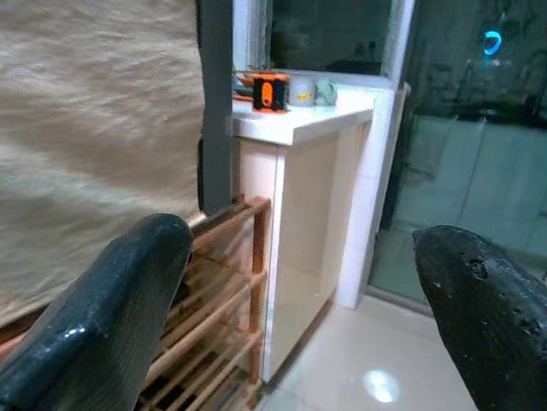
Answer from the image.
Q: Report the depth value at the surface at 139,146.
A: around 16.4 in
Q: Range to the surface at 81,162?
A: around 14.3 in
Q: What's the camera depth reading for the surface at 272,253?
A: around 30.7 in
Q: Depth estimate for the surface at 247,165, please.
A: around 29.1 in
Q: What is the direct line distance between the surface at 139,146 and the surface at 272,253?
A: around 17.2 in
Q: Tell me whether the surface at 13,272 is closer to the camera than the surface at 461,346.
A: nope
Q: In this picture, how far from the camera is the surface at 340,304?
A: around 50.1 in
